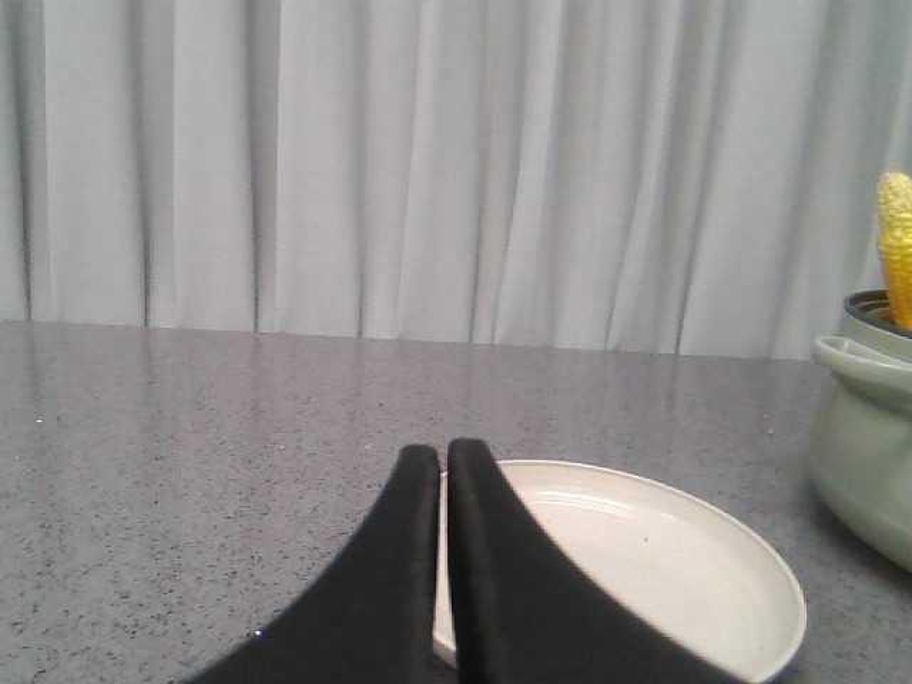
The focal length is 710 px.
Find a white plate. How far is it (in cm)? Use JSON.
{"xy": [670, 555], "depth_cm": 37.6}
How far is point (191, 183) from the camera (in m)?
0.763
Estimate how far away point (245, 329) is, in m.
0.803
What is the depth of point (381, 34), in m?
0.753
